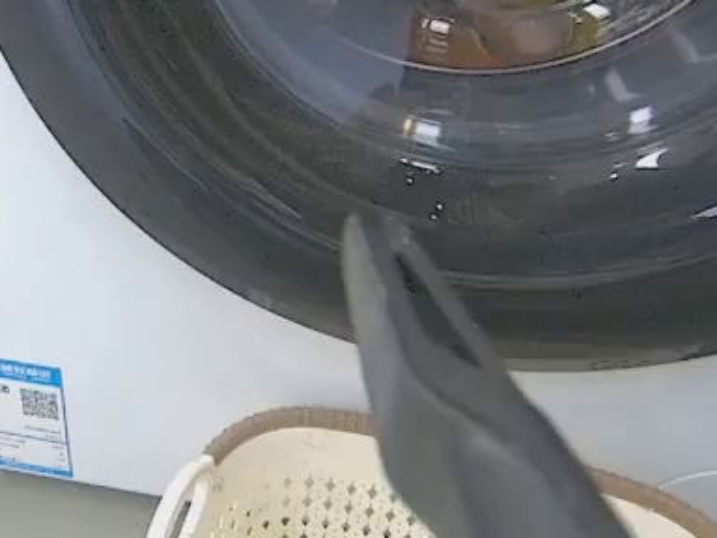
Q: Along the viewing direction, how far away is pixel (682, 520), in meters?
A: About 0.543 m.
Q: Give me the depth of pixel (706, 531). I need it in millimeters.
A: About 537 mm.
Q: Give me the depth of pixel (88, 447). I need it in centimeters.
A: About 62.3 cm.
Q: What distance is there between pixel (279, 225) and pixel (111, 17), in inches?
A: About 5.1 in.
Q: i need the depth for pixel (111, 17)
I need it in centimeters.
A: About 40.4 cm.
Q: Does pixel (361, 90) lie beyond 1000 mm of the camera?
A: No.
